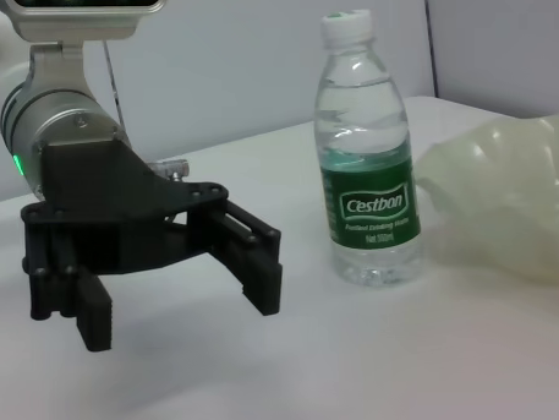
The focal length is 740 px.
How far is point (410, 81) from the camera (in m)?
0.958
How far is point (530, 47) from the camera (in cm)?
76.9
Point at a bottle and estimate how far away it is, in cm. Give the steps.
Pixel: (362, 137)
Edge pixels: (347, 12), (381, 286)
Size in the image = √((381 − 347)² + (286 − 12)²) = 276 px
Real size ≈ 17.7 cm
Distance = focal length × real size / size in the image = 740 × 17.7 / 276 = 47.5 cm
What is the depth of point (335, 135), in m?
0.471
